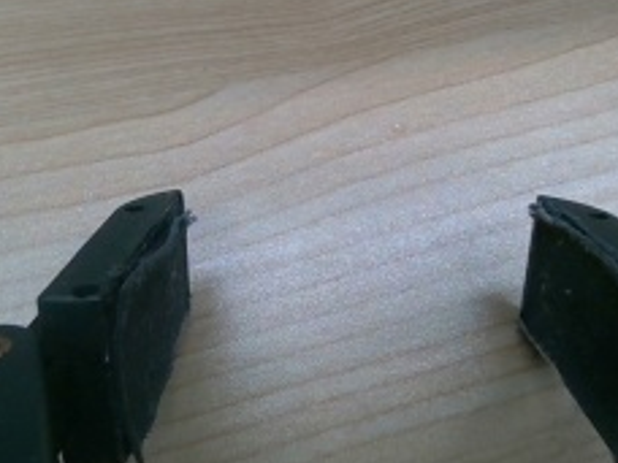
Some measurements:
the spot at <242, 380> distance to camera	10.2 centimetres
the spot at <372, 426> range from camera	9.9 centimetres
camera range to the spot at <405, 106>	13.0 centimetres
